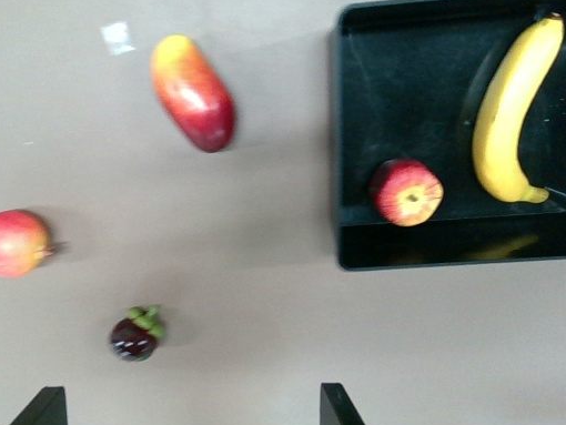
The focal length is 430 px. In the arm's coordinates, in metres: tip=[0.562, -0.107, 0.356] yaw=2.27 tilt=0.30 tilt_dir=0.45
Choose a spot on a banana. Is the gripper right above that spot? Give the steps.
Banana: at (514, 85)
Where the gripper would land: (236, 170)
Error right in the image ≈ 0.272 m
Error up in the image ≈ 0.093 m
Image right, in the arm's axes = (cos(yaw), sin(yaw)) = (cos(2.27), sin(2.27)) = (-0.644, 0.765)
Image up, in the arm's axes = (-sin(yaw), cos(yaw)) = (-0.765, -0.644)
Move = error right * image right + error up * image up = 0.272 * (-0.644, 0.765) + 0.093 * (-0.765, -0.644) = (-0.246, 0.148) m
New position = tip + move = (0.562, -0.107) + (-0.246, 0.148) = (0.316, 0.041) m
Length of the move = sqrt((-0.246)^2 + 0.148^2) = 0.287 m
Lined up (within 0.02 m)? 0.287 >= 0.02, so no
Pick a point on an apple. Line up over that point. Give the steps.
Apple: at (405, 191)
Where the gripper would land: (236, 170)
Error right in the image ≈ 0.173 m
Error up in the image ≈ -0.006 m
Image right, in the arm's axes = (cos(yaw), sin(yaw)) = (cos(2.27), sin(2.27)) = (-0.644, 0.765)
Image up, in the arm's axes = (-sin(yaw), cos(yaw)) = (-0.765, -0.644)
Move = error right * image right + error up * image up = 0.173 * (-0.644, 0.765) + (-0.006) * (-0.765, -0.644) = (-0.107, 0.136) m
New position = tip + move = (0.562, -0.107) + (-0.107, 0.136) = (0.455, 0.029) m
Length of the move = sqrt((-0.107)^2 + 0.136^2) = 0.173 m
Lined up to begin with (within 0.02 m)? 0.173 >= 0.02, so no
